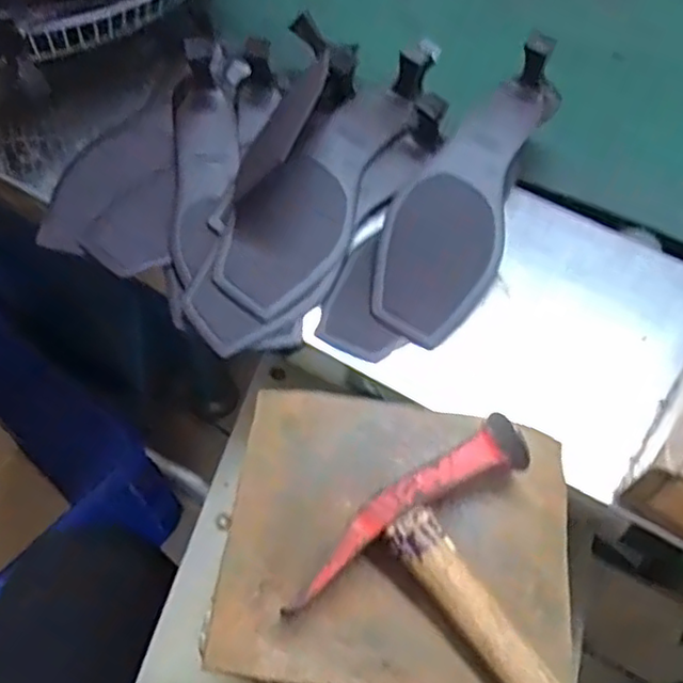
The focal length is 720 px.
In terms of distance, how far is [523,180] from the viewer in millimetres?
575

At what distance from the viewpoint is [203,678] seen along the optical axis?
1.568ft

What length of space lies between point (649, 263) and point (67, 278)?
87.9 centimetres

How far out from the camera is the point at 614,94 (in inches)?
25.06

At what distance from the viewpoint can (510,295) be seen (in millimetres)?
494

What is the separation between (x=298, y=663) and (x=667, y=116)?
1.779 ft

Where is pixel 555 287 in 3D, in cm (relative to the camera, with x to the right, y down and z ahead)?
(14.9, -3.8, 50.0)

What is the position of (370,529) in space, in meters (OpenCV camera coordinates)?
(0.014, 0.093, 0.353)

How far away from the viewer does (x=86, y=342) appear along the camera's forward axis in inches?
45.01

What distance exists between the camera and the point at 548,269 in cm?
50.8

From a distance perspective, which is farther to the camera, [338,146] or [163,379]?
[163,379]

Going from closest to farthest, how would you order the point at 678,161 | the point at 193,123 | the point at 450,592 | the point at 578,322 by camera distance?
the point at 450,592 → the point at 578,322 → the point at 193,123 → the point at 678,161

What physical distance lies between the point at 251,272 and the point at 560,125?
311 mm

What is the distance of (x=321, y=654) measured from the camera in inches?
13.70

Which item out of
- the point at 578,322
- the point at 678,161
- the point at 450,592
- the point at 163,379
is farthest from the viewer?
the point at 163,379

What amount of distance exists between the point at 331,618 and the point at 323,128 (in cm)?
34.4

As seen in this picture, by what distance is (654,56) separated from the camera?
2.209ft

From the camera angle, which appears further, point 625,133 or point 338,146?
point 625,133

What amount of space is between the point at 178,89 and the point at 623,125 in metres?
0.375

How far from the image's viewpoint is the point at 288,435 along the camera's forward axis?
39.8 centimetres

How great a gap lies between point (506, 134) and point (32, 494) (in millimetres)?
646

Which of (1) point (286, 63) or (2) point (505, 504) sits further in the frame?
(1) point (286, 63)

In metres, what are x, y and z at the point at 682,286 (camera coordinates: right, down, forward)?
(0.238, -0.038, 0.500)
